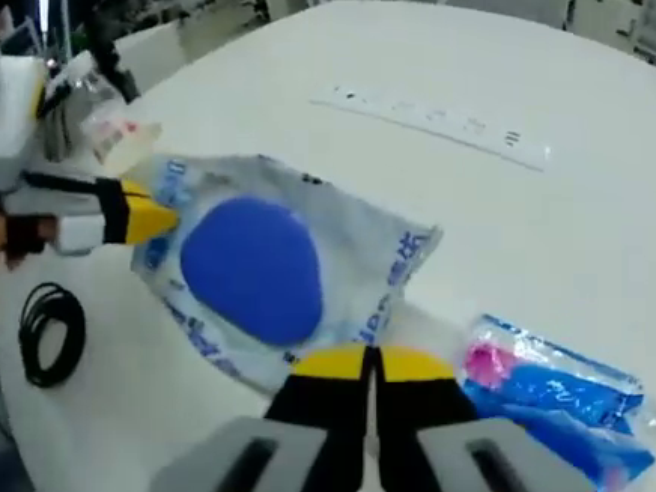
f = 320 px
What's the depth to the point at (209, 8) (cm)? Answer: Around 383.3 cm.
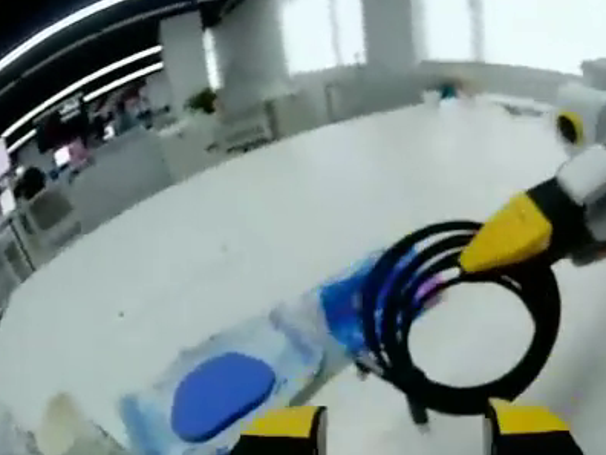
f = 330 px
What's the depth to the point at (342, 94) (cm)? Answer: Around 295.5 cm.
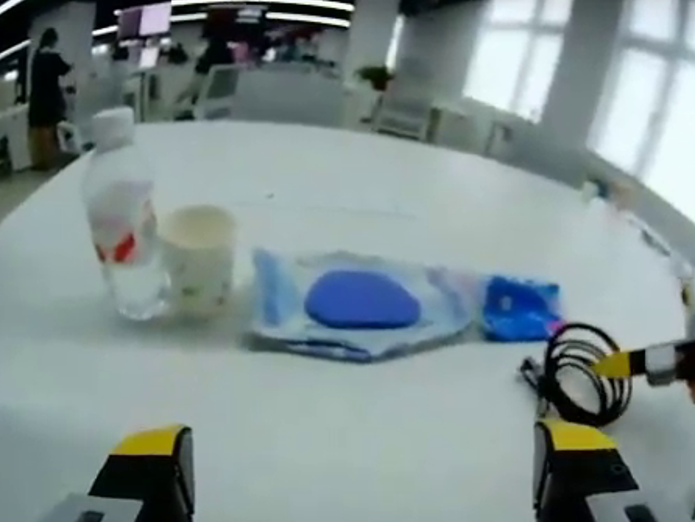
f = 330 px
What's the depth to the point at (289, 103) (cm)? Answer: Around 123.1 cm.
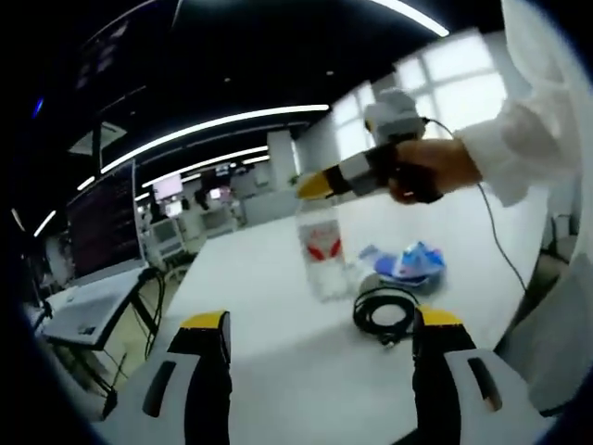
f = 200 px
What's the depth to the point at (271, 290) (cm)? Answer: Around 43.8 cm.
